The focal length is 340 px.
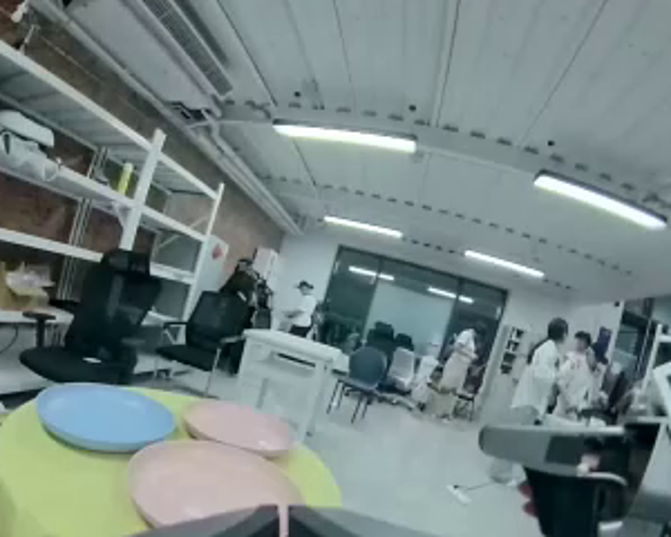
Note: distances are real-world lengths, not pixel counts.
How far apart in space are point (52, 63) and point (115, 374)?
2.209 meters

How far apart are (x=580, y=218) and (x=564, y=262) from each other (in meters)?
1.593

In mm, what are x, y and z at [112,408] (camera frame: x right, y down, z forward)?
(-424, 255, 519)

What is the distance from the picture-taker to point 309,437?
255.3 centimetres

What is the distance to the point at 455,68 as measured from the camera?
2.290 meters

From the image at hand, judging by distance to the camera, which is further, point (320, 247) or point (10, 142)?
point (320, 247)

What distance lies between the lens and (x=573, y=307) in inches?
219.12

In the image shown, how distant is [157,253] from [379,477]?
288.7 centimetres

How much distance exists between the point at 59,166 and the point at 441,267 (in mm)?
5146

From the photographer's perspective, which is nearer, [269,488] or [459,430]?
[269,488]

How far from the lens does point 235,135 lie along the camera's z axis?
12.995 feet

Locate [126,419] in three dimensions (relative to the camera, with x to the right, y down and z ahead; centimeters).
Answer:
(-38.5, 26.8, 50.5)

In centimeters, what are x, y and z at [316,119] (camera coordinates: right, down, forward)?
(-15.2, -139.5, 314.8)

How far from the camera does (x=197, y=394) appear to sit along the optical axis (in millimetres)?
2687

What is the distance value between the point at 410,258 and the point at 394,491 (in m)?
3.969

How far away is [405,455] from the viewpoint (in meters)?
2.817

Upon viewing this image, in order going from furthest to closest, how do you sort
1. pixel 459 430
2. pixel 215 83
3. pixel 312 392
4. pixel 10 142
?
pixel 459 430 > pixel 215 83 > pixel 312 392 > pixel 10 142

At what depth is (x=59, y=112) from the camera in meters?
1.713

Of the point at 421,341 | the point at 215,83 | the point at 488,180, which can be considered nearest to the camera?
the point at 215,83

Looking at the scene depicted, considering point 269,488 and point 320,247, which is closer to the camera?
point 269,488

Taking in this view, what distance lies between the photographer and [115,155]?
8.015 feet

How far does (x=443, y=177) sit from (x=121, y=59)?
3.351 m

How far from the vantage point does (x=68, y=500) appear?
0.820 feet
